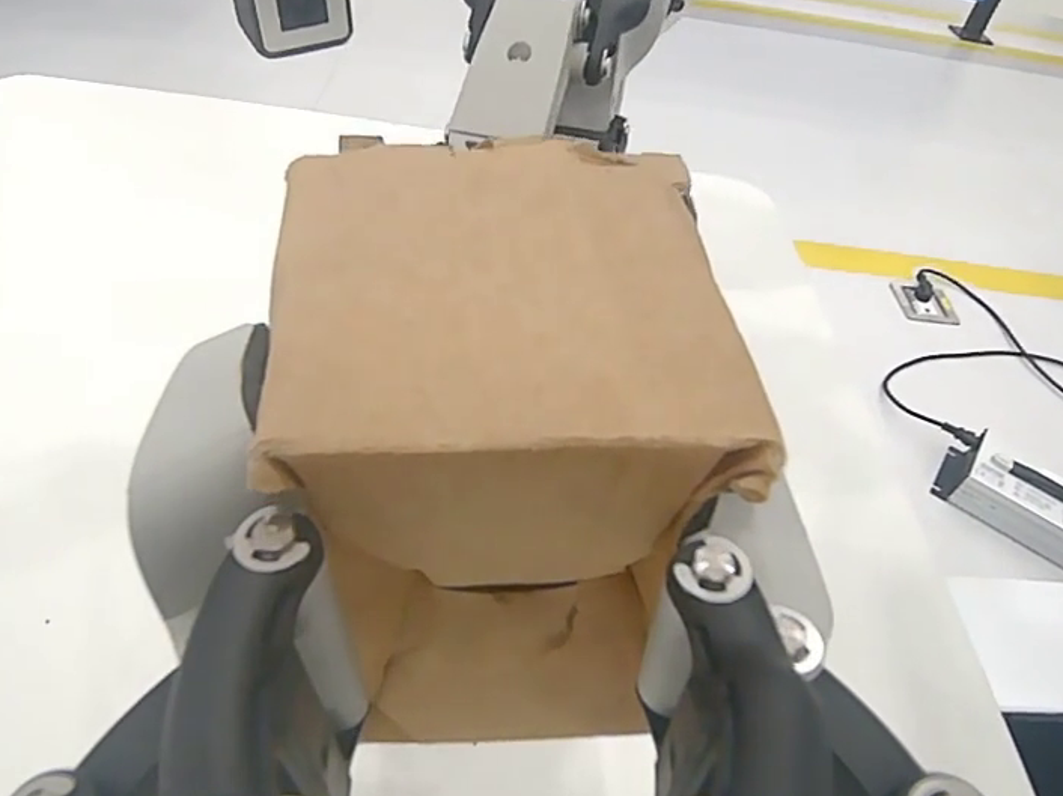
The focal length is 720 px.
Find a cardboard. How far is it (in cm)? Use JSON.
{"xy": [508, 382], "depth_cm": 9.8}
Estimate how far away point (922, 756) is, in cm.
27.5
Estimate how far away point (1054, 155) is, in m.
2.124
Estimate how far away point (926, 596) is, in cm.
32.7
